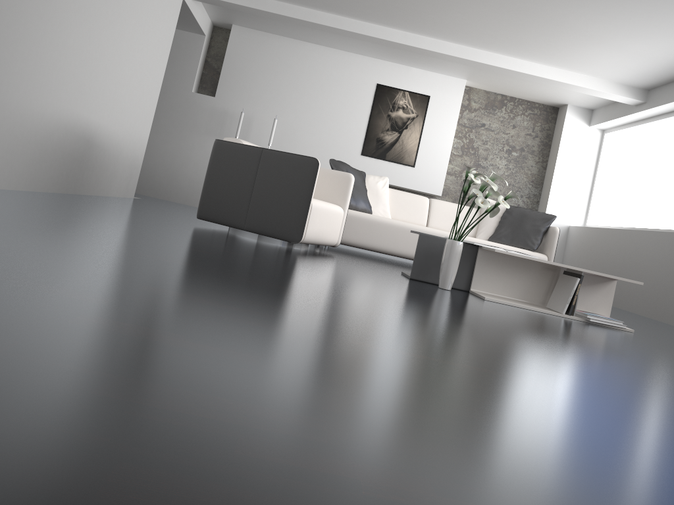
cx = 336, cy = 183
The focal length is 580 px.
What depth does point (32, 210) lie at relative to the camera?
9.16ft

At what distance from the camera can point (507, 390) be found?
130 centimetres

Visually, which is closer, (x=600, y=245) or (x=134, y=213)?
(x=134, y=213)

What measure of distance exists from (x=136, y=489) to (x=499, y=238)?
549 centimetres

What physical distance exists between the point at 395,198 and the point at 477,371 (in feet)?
14.9

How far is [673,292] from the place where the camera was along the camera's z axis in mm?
5440

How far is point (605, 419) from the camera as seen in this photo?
1.24 m

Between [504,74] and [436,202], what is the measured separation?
192 cm

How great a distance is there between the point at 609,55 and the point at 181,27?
5.16 metres

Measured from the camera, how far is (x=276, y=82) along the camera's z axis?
7790 millimetres

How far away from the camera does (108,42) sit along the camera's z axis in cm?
465

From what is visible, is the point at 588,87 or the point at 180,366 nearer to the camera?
the point at 180,366

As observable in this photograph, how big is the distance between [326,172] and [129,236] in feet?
7.56

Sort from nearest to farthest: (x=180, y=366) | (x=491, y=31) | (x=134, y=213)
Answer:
1. (x=180, y=366)
2. (x=134, y=213)
3. (x=491, y=31)

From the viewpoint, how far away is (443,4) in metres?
5.55

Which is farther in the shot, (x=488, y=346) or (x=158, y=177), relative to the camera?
(x=158, y=177)

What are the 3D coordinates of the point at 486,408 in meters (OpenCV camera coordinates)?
(0.29, 0.43, 1.11)

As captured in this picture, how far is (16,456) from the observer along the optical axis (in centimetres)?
56

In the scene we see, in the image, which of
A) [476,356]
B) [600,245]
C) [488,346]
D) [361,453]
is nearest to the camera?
[361,453]

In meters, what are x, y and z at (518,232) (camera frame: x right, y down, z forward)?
(1.78, 0.48, 5.67)

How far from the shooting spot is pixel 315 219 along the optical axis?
412 cm

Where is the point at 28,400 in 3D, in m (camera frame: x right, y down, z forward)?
(-0.37, 0.26, 0.69)

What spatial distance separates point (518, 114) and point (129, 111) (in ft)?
17.4
